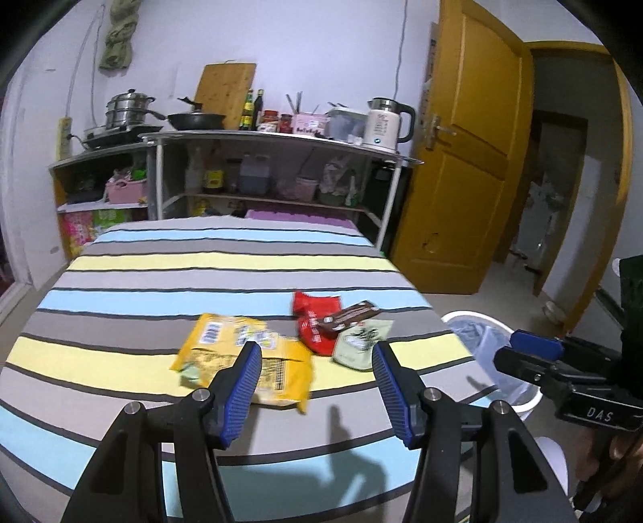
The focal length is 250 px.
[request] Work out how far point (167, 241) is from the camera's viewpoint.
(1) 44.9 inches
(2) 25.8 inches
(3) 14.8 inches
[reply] (3) 14.8 inches
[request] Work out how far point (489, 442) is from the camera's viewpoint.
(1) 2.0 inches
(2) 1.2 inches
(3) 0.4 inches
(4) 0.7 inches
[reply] (1) 2.0 inches
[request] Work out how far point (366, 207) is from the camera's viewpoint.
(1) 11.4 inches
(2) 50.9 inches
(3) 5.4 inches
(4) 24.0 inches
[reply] (2) 50.9 inches
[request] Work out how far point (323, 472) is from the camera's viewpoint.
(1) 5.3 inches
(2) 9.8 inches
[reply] (1) 5.3 inches
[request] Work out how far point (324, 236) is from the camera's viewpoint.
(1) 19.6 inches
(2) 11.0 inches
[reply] (1) 19.6 inches
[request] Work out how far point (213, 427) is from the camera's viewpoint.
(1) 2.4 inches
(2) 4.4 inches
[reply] (1) 2.4 inches
